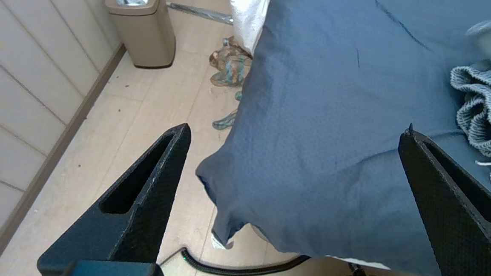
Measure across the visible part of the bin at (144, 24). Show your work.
Actual size: about 19.9 cm
Opposite edges: (118, 31), (169, 18)
Apparent size = sqrt((169 - 118)^2 + (31 - 18)^2) = 53 px
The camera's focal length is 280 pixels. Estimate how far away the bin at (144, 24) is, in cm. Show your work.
Distance from the camera = focal length * actual size / apparent size = 280 * 19.9 / 53 = 105.1 cm
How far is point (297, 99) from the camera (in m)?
0.415
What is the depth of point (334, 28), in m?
0.505
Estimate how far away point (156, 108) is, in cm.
113.2
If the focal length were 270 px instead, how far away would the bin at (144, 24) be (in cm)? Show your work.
Distance from the camera = focal length * actual size / apparent size = 270 * 19.9 / 53 = 101.4 cm
